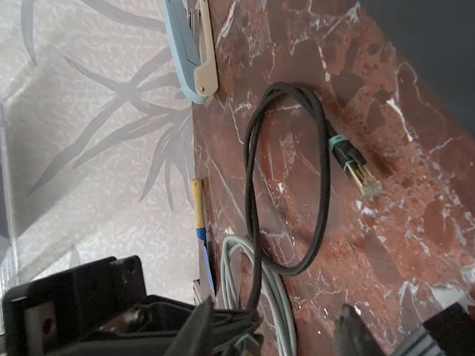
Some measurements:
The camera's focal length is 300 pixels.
the teal-booted connector @ (349,157) depth along approach from the gripper tips	10 cm
the teal-booted connector @ (349,157) lateral position vs fingertips	5 cm right
